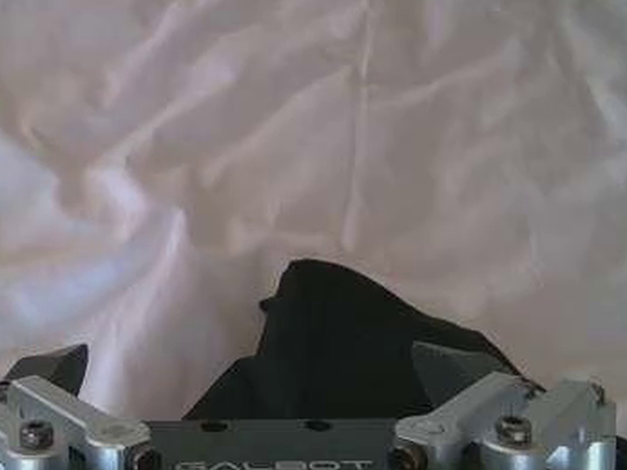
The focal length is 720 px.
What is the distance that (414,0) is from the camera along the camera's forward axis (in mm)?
967

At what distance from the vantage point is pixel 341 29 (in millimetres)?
775

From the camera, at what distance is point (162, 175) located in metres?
0.475

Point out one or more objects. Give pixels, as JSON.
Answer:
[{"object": "black fabric", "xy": [341, 327]}]

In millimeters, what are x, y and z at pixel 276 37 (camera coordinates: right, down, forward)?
(-37, -195, 696)

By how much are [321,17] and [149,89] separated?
0.290 m

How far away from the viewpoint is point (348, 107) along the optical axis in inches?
25.82

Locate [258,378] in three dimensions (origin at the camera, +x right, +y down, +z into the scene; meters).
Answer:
(-0.028, 0.070, 0.354)

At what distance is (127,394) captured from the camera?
343 mm

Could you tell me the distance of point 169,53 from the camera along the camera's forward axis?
59.5 cm

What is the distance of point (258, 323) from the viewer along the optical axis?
1.390 feet

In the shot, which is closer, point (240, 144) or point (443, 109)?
point (240, 144)

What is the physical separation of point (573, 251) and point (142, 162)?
403 mm

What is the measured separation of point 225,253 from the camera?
0.435m

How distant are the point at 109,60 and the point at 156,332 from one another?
0.903 feet

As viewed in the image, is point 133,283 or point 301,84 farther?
point 301,84

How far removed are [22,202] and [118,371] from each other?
131 millimetres

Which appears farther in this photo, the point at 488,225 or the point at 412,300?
the point at 488,225
